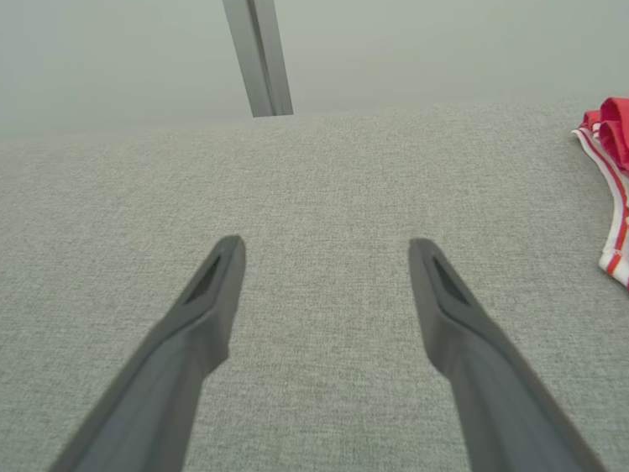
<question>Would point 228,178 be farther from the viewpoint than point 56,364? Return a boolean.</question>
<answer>true</answer>
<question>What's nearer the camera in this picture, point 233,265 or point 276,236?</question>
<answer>point 233,265</answer>
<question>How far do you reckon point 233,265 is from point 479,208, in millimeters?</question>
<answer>200</answer>
